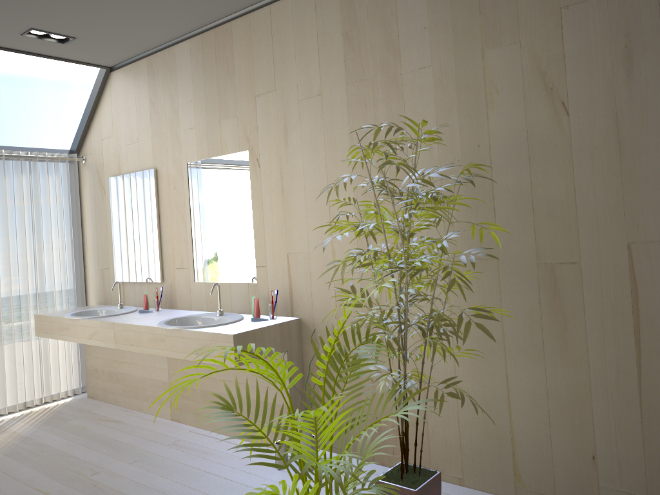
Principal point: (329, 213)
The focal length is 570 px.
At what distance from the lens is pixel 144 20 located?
12.3 ft

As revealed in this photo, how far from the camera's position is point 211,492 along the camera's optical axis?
2914 millimetres

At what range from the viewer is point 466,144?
8.99 ft

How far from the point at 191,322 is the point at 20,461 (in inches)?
51.5

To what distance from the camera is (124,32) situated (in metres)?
3.96

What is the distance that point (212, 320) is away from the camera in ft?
12.1

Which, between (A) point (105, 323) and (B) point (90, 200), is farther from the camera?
(B) point (90, 200)

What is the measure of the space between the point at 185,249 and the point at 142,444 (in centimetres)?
133

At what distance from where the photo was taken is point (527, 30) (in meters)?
2.54

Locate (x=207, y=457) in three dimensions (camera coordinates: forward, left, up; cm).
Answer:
(337, 72, -145)

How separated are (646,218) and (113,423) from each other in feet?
12.1

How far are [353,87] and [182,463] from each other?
2.37m

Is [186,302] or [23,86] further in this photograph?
[23,86]

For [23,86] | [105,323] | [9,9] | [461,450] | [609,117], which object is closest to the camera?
[609,117]

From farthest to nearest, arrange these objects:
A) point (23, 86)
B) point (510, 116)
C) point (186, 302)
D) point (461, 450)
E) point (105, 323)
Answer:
1. point (23, 86)
2. point (186, 302)
3. point (105, 323)
4. point (461, 450)
5. point (510, 116)

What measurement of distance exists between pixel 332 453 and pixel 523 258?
164 cm

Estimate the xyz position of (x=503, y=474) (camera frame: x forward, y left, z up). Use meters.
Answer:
(2.67, -0.81, -1.22)

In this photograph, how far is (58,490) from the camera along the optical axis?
3.06 meters

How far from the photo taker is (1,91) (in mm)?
13542

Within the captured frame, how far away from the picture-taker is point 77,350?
489cm

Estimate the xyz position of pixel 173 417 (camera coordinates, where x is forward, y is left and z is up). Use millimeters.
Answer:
(4087, 1124, -1462)

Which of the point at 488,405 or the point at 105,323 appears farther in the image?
the point at 105,323

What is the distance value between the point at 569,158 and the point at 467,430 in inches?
54.3
